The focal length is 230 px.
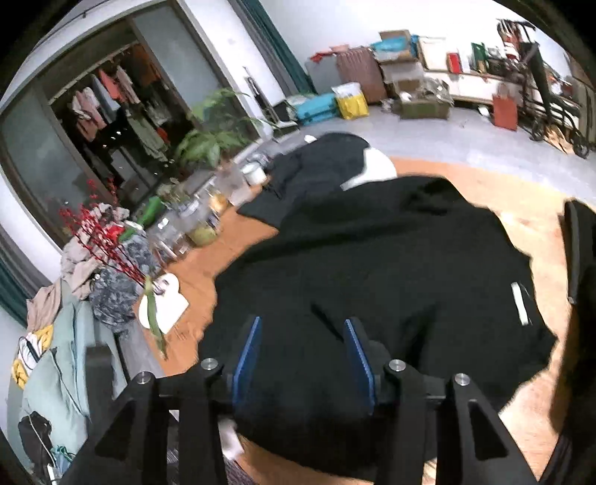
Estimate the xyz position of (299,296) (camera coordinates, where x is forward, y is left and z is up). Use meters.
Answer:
(0.357, -0.002, -0.059)

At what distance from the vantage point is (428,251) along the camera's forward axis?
0.31 meters

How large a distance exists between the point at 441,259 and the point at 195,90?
8.177ft

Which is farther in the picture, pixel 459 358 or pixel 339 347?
pixel 339 347

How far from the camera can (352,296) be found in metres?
0.32

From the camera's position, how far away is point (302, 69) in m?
2.00

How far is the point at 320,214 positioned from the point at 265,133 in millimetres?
2376

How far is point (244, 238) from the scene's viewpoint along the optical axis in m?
0.52

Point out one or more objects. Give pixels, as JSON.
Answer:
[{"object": "white label", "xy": [520, 302]}]

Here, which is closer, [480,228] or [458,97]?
[480,228]

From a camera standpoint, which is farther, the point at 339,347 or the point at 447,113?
the point at 447,113

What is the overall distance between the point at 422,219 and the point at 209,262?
18.09 inches

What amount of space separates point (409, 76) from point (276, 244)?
202.8 centimetres

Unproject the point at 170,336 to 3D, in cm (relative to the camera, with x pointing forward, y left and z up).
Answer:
(40.7, 26.7, -16.2)

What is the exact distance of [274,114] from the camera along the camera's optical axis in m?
2.20

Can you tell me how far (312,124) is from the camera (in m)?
2.18

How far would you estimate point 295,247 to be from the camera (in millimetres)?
407

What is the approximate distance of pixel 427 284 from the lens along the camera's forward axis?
281mm
